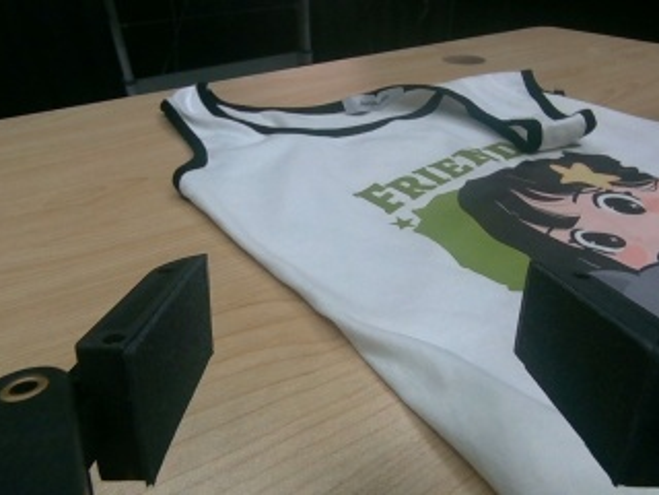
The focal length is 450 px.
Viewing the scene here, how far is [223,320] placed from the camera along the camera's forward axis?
184 millimetres

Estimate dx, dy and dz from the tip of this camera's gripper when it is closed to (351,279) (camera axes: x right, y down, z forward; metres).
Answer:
(0.002, 0.006, 0.083)

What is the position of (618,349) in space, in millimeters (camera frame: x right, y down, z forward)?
(45, 16, 70)

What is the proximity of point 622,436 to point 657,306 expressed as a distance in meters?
0.141

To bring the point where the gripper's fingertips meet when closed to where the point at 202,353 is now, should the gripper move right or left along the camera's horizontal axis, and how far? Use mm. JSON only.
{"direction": "left", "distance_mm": 35}

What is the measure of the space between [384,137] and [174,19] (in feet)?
5.389

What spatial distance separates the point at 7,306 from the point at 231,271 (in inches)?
3.88

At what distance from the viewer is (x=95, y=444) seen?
6.7 centimetres

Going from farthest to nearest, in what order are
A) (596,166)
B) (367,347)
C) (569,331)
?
(596,166), (367,347), (569,331)

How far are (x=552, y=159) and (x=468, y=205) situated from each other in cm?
8.8

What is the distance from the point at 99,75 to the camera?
162.4 cm

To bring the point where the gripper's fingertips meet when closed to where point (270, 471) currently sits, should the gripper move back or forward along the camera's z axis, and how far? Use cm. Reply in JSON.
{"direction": "forward", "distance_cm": 1.9}

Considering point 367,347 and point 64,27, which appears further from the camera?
point 64,27

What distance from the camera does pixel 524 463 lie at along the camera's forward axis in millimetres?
133

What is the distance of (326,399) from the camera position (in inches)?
6.00

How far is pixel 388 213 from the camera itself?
24.3 cm

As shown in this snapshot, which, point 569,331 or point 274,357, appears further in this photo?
point 274,357

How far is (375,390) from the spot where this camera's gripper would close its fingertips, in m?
0.060

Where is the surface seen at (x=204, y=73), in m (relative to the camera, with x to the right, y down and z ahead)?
(-0.500, -0.698, 1.779)

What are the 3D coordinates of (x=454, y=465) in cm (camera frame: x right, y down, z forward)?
(3.7, 6.5, 13.3)

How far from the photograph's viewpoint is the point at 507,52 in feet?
1.793

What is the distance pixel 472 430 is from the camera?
0.141 m

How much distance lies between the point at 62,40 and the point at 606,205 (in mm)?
1822

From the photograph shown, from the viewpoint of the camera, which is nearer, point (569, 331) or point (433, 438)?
point (569, 331)

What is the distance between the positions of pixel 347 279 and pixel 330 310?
0.023 metres

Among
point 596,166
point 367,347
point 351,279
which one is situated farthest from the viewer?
point 596,166

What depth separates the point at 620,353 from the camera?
7.0 cm
